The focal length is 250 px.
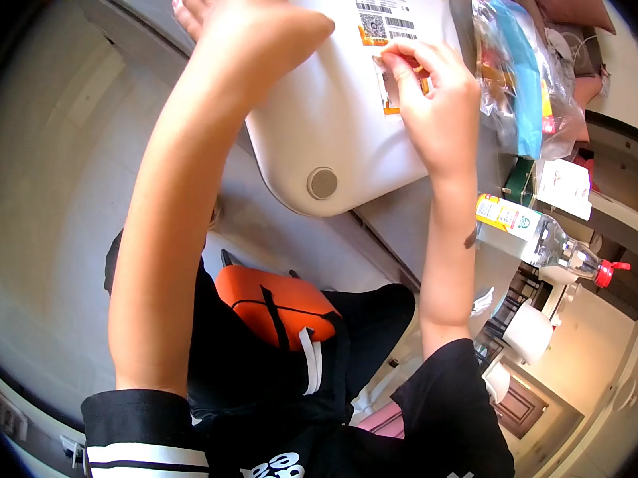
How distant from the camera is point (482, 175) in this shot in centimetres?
33.5

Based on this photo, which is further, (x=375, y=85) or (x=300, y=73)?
(x=375, y=85)

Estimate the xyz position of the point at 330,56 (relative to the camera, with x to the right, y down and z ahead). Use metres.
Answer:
(0.007, -0.130, 0.138)

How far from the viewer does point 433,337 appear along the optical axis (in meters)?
0.251

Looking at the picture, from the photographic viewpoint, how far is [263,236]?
27.11 inches

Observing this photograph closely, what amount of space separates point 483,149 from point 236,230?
604 mm

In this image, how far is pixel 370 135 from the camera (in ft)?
0.578

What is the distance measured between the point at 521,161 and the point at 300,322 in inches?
22.59

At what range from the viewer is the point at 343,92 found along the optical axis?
15.4 centimetres

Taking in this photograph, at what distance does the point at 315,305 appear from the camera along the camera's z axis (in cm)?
51.9

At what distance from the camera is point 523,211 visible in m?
0.219

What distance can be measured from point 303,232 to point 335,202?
0.606m

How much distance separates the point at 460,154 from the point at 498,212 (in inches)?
6.47

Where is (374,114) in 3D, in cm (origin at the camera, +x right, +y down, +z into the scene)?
(4.3, -9.9, 17.1)

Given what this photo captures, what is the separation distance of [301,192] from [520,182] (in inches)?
17.58

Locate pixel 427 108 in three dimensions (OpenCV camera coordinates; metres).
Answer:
(0.074, -0.089, 0.138)

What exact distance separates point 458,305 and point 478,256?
0.765ft

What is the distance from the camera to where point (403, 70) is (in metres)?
0.143

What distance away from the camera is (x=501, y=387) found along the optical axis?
6.250 ft
